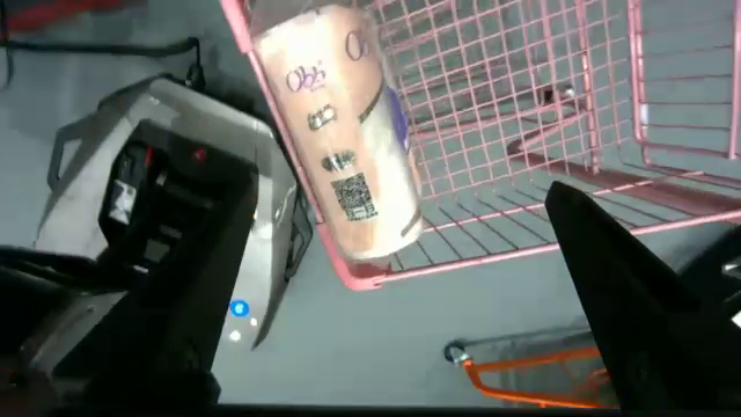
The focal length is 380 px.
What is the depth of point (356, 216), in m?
0.311
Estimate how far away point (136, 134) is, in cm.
79.0
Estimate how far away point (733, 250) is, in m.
1.265
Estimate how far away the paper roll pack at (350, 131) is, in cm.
30.6
